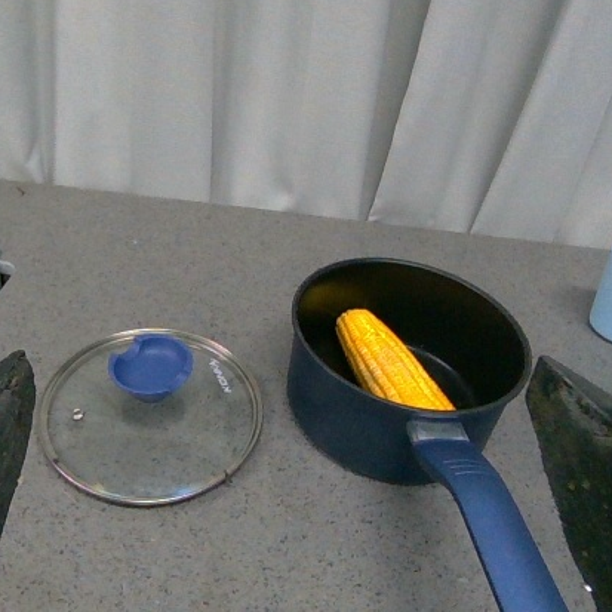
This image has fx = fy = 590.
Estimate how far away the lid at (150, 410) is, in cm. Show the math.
True size ≈ 12.5 cm
Opposite edges: (150, 329), (150, 506)
Apparent size = 506 - 329 = 177 px
Depth = focal length * true size / apparent size = 590 * 12.5 / 177 = 41.7 cm
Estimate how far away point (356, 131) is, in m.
0.661
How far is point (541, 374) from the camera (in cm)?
9.6
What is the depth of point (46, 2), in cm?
65.1
